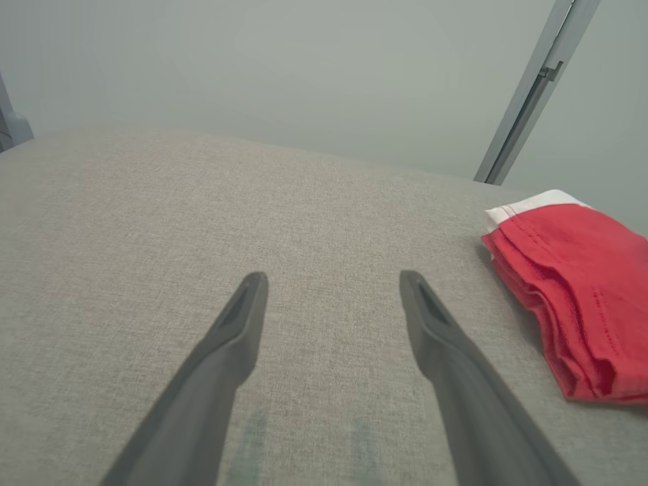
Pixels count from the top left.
Q1. The point at x=408, y=165 vs the point at x=443, y=247: is the first one farther from the camera?
[A] Yes
[B] No
A1. A

Q2. Is the point at x=645, y=119 more distant from the camera than 42 cm?
[A] Yes
[B] No
A2. A

Q3. the depth at the point at x=118, y=119?
[A] 65 cm
[B] 35 cm
[C] 122 cm
A3. A

Q4. In this picture, how far from the camera is the point at x=628, y=165?
[A] 66 cm
[B] 140 cm
A4. A

